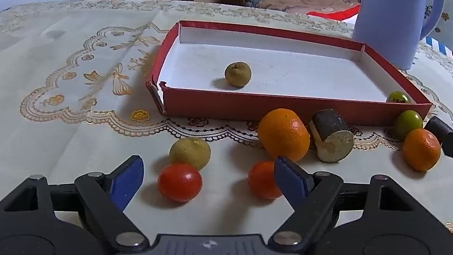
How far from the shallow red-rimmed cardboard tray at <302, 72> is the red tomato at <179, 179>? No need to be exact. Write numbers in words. Two hundred fifty-two millimetres
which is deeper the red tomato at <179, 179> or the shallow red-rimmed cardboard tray The shallow red-rimmed cardboard tray
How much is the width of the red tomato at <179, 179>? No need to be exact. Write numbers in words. Twenty-seven millimetres
